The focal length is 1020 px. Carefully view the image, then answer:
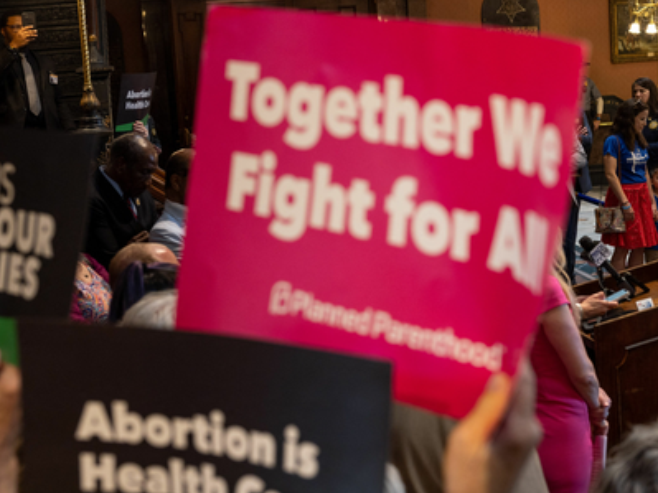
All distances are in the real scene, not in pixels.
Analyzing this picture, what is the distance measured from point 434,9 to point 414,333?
15268mm

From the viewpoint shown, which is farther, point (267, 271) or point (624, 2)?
point (624, 2)

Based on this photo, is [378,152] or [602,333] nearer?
[378,152]

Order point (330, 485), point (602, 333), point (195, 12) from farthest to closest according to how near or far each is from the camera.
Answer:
point (195, 12) → point (602, 333) → point (330, 485)

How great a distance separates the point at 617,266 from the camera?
7866mm

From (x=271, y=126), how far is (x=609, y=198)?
641 centimetres

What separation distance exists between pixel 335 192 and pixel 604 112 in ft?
50.4

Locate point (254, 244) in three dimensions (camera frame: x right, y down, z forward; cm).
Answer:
(-10, 0, 134)

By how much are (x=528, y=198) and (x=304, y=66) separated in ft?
1.14

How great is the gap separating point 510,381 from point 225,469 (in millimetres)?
375

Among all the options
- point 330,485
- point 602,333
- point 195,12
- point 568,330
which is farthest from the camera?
point 195,12

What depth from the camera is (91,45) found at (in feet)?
31.1

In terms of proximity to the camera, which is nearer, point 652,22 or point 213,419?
point 213,419

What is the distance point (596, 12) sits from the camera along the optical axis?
632 inches

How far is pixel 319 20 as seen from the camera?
4.21ft

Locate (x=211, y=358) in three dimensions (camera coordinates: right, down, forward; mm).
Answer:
(-142, 138, 1266)

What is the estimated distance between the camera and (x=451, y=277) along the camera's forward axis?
1.20 m

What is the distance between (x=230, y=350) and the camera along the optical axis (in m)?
1.25

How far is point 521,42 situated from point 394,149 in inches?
8.0

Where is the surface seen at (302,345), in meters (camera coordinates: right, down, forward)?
(-0.03, 0.12, 1.26)

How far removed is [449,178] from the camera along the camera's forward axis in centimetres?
121

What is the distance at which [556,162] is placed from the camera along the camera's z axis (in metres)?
1.13

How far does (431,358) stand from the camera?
47.7 inches
